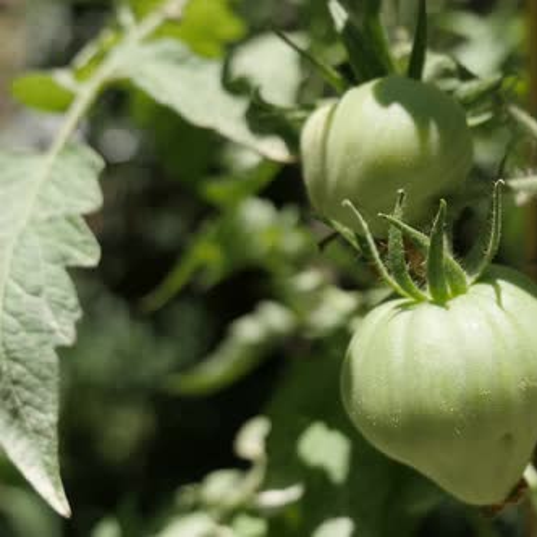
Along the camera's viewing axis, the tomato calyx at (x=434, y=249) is 0.460 meters out.
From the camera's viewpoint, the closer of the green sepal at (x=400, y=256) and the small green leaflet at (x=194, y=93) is the green sepal.
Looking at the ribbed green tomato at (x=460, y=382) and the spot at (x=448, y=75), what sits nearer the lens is the ribbed green tomato at (x=460, y=382).
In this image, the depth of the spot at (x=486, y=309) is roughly 0.463 meters.
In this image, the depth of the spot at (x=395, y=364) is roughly 0.458 meters.
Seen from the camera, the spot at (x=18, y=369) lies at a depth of 0.484 meters.
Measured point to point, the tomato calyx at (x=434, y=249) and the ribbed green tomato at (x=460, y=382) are 0.035 meters apart.
